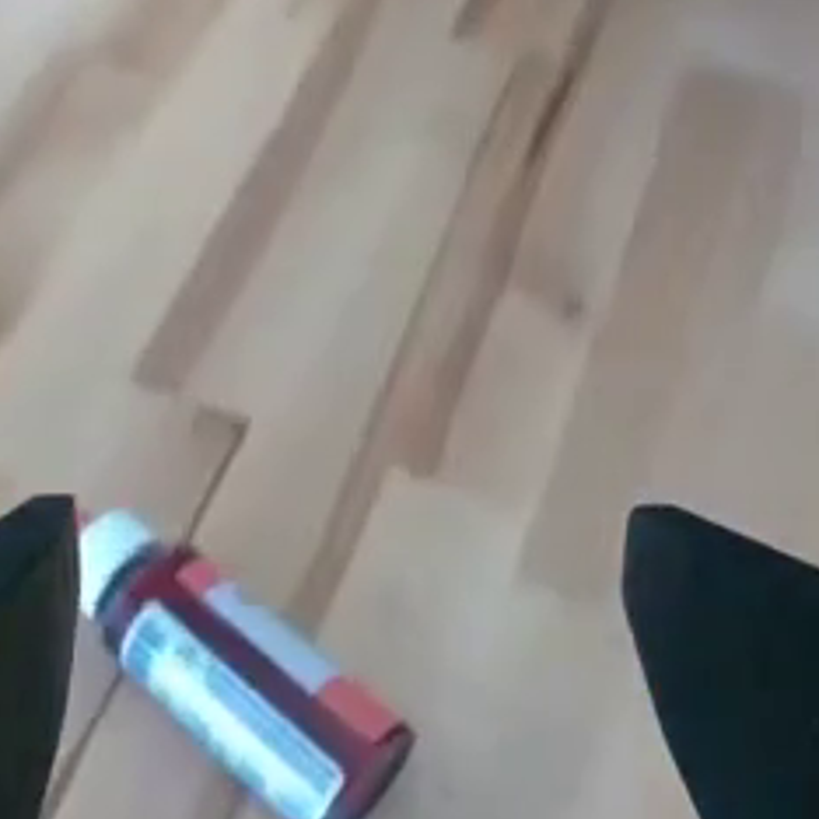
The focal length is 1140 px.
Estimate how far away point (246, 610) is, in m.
0.282
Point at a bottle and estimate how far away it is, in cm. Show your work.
Position in the image: (243, 705)
Edge pixels: (176, 723), (275, 615)
Apparent size = √((275 - 176)² + (723 - 615)²) = 147 px
True size ≈ 3.5 cm
Depth = focal length · true size / apparent size = 1140 · 3.5 / 147 = 27.1 cm
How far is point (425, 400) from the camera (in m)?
0.350
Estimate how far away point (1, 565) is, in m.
0.090
